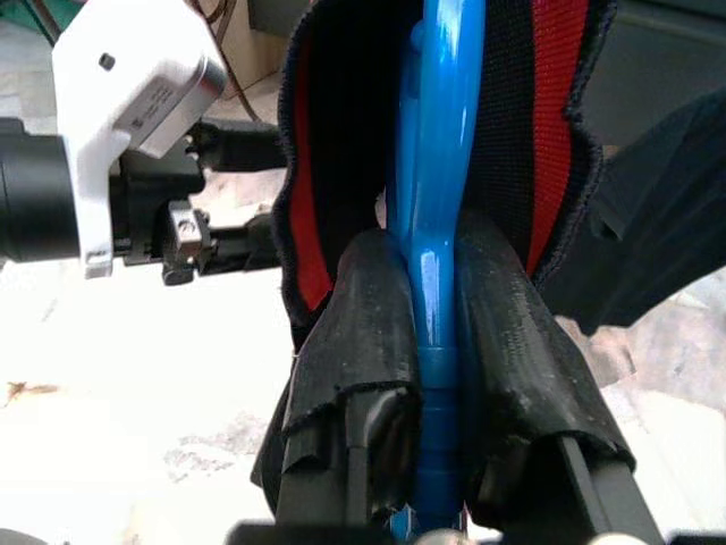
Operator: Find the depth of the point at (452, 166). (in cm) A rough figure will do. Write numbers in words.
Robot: Seven centimetres.
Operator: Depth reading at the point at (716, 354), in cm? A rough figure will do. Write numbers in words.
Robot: One hundred five centimetres.
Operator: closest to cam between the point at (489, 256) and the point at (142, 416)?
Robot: The point at (489, 256).
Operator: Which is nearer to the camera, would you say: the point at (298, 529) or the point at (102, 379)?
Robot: The point at (298, 529).
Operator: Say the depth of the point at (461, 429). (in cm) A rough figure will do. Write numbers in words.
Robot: Six centimetres.
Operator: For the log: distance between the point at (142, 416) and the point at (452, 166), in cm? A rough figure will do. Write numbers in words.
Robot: Ninety-eight centimetres.
